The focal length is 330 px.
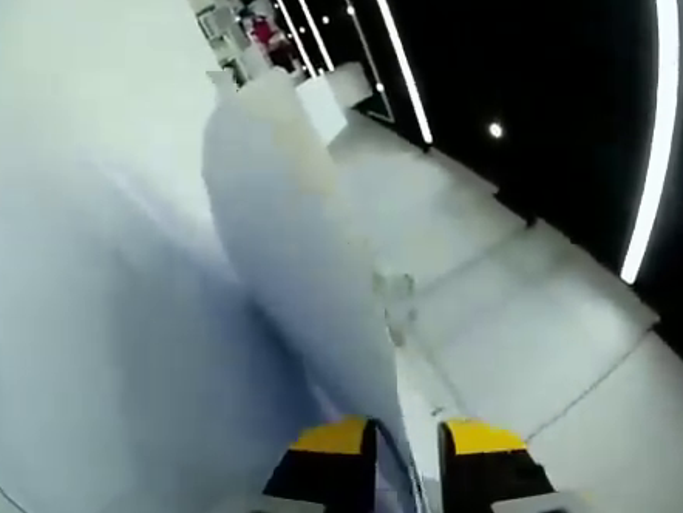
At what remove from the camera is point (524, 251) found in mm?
2861

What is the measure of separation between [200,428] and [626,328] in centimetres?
299.1

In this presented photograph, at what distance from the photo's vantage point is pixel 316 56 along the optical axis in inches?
233.85

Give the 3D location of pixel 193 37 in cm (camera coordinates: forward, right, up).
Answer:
(55.0, -35.3, 47.8)

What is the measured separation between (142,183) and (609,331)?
9.684 ft

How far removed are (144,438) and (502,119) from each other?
3.829 meters

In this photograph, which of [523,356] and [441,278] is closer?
[523,356]

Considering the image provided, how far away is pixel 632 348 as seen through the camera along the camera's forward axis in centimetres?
173.3

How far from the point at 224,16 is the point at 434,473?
617.3 centimetres

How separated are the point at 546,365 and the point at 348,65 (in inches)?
224.60

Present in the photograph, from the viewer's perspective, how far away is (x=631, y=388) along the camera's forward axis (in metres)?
1.552

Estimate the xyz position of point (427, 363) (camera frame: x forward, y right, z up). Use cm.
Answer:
(252.0, 69.0, -88.8)

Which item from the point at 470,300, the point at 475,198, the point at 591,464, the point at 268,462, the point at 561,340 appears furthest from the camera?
the point at 475,198

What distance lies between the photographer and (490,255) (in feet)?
9.835

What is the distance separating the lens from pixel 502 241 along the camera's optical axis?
9.993 feet

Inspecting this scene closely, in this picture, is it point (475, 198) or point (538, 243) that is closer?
point (538, 243)

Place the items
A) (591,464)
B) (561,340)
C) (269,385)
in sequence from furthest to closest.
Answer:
(561,340) → (591,464) → (269,385)

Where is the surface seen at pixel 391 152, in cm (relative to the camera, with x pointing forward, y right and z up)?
(508.4, 77.7, 170.3)

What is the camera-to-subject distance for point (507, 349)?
228.4cm

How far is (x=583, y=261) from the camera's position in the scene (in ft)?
8.110

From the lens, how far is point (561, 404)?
1790 millimetres

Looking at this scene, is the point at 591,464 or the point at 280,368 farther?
the point at 591,464

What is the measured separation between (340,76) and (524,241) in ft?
14.452
